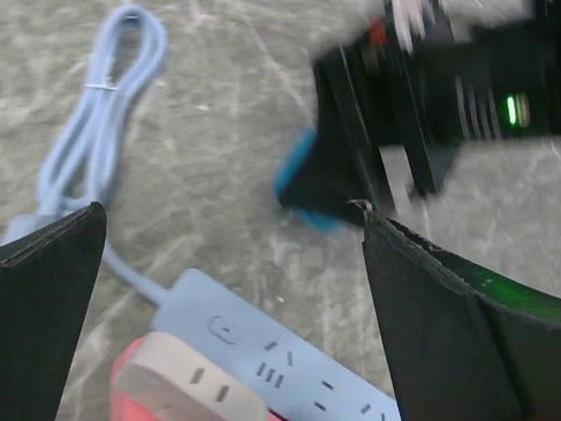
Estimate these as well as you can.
Tell me the distance from the camera to the white adapter at [187, 392]. A rough figure will do. 7 inches
In this picture, the white adapter at [187, 392] is left of the gripper or right? left
